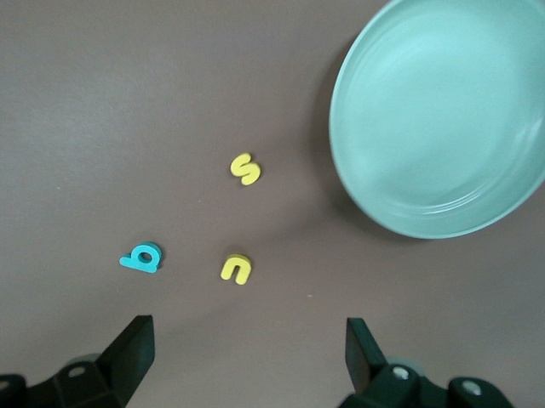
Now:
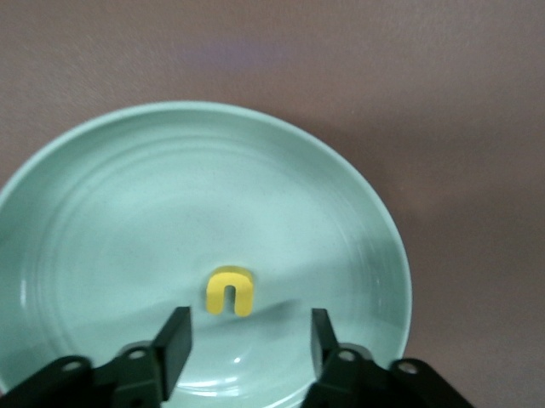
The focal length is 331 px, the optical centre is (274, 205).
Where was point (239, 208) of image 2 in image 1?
[455, 50]
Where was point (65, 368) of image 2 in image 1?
on the gripper
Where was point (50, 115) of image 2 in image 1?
[342, 13]
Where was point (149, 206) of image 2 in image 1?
[403, 59]
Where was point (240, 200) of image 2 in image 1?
[455, 44]
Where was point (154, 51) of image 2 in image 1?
out of view
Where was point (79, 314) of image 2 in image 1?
[364, 141]
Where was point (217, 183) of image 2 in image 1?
[442, 36]
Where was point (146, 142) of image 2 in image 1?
[406, 14]
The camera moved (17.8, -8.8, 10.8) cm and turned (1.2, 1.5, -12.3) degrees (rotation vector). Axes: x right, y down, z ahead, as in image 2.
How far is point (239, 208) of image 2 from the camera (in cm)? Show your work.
Same point in image 1: (455, 50)
Lens distortion: small
Corrected for the turn = (455, 50) rotated by (-1.2, -1.5, 12.3) degrees = (470, 101)
Shift in x = 470 - 239 = 231 px
Pixels from centre = 470 - 274 = 196 px
Depth = (focal length * move right - pixels from centre * move ahead) / shift = (331 * 17.8 - 196 * 10.8) / 231 = (5891.8 - 2116.8) / 231 = 3775 / 231 = 16.3 cm
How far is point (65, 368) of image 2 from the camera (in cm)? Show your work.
Same point in image 1: it moves with the camera, so can't triangulate
Estimated depth ~ 10.4 cm
